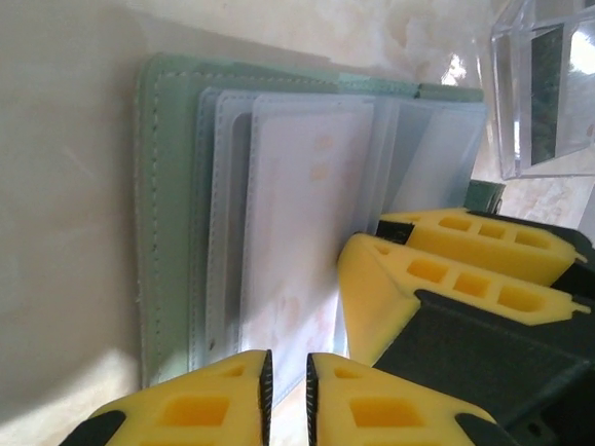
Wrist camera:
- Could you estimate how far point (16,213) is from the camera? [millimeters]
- About 68 mm from the camera.
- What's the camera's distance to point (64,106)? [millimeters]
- Maybe 68 mm.
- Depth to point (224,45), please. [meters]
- The camera is 0.086 m from point (224,45).
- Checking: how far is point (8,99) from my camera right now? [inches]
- About 2.4 in from the camera.
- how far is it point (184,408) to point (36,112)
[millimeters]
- Looks like 56 mm.
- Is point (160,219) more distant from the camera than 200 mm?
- no
